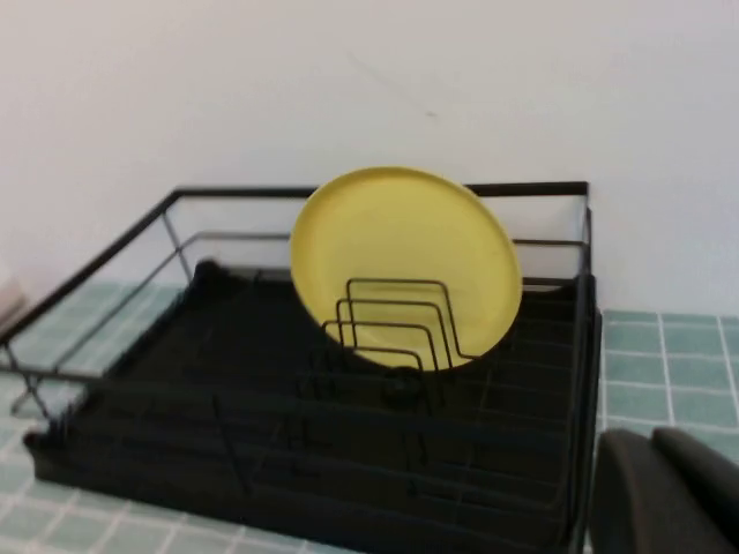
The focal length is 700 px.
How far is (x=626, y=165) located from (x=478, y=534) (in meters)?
0.308

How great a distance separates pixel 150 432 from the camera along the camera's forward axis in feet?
1.850

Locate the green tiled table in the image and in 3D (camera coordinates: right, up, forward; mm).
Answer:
(669,371), at (237, -66, 542)

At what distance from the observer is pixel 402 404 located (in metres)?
0.543

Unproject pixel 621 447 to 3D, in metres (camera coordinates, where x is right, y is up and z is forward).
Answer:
(0.039, -0.024, 0.104)

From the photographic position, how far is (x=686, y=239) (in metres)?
0.562

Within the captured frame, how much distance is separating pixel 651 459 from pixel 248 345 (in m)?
0.565

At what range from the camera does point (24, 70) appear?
68.7cm

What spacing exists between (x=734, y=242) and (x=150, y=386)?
450mm

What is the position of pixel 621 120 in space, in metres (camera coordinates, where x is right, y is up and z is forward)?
(0.198, 0.126, 0.534)

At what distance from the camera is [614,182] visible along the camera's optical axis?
22.05 inches

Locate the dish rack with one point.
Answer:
[207,382]

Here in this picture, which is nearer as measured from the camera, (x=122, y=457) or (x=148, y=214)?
(x=122, y=457)

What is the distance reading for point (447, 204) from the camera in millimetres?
535

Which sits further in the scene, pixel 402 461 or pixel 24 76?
pixel 24 76

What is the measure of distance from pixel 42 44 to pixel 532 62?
453 millimetres

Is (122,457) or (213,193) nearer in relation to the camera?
(122,457)

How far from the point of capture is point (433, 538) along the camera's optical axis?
0.427 metres

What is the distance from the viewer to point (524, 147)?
57.3cm
